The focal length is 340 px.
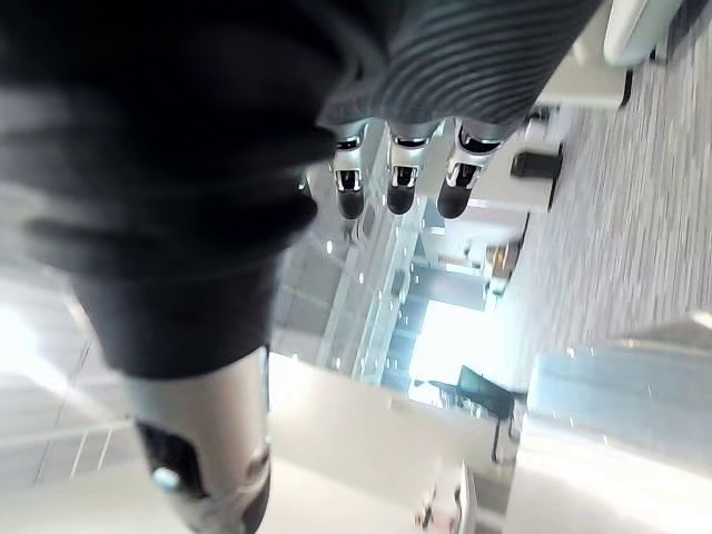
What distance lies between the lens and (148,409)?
0.211 ft

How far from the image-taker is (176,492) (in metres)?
0.072

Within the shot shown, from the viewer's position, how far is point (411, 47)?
0.221 ft

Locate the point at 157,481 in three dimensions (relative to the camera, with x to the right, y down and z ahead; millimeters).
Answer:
(-41, 43, 72)

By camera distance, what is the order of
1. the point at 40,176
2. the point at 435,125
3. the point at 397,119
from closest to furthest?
the point at 40,176
the point at 397,119
the point at 435,125

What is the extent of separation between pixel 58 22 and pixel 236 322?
4.5 cm

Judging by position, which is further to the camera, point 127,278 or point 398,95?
point 398,95

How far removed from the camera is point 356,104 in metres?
0.084

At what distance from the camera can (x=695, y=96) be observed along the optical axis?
3.082 feet

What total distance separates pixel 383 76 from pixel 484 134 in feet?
0.199

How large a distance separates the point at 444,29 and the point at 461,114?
30mm

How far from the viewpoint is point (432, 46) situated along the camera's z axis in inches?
2.69

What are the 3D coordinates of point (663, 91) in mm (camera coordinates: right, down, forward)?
(1054, -629, 1098)

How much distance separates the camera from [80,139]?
0.137 feet

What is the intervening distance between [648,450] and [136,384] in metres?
0.354

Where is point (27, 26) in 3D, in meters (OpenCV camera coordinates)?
(-0.036, -0.029, 0.037)

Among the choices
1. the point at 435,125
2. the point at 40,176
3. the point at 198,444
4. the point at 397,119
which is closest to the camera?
the point at 40,176

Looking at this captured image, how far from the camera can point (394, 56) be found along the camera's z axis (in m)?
0.069

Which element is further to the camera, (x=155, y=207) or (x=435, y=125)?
(x=435, y=125)

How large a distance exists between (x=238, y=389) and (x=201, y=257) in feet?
0.099

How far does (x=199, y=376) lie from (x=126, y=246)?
27mm

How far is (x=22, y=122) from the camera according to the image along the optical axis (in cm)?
4.1

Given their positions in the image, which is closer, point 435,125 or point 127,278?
point 127,278
